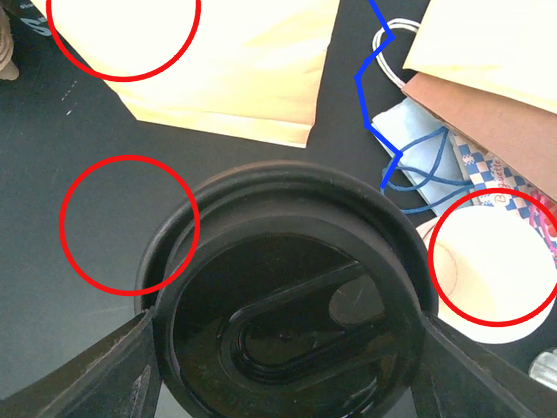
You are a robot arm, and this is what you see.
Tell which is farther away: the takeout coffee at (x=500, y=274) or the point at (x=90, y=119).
point at (x=90, y=119)

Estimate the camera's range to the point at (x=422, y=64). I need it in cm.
38.2

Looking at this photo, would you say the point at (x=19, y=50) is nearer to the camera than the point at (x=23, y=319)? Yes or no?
no

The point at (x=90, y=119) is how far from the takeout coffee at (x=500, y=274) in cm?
44.9

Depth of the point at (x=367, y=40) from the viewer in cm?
43.0

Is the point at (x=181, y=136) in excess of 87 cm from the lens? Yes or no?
no

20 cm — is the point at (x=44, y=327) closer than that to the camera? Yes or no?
no

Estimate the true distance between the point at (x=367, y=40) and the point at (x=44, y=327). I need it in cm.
51.1

